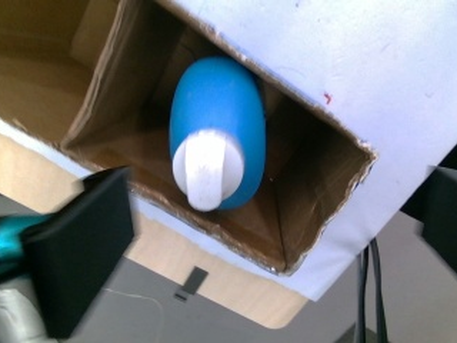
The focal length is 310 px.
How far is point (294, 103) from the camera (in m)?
0.319
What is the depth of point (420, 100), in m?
0.316
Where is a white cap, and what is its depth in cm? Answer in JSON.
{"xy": [207, 169], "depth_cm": 13.3}
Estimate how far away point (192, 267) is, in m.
0.415
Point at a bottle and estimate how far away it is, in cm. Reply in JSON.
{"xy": [219, 132], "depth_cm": 14.4}
